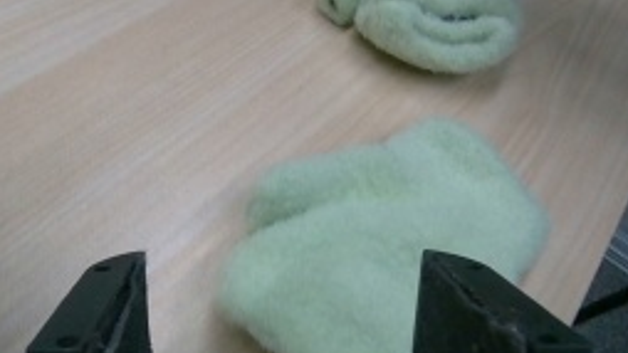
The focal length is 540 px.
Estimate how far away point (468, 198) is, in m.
0.190
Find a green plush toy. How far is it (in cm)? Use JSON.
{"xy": [428, 6], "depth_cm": 21.5}
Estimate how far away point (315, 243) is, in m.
0.166
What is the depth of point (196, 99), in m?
0.194
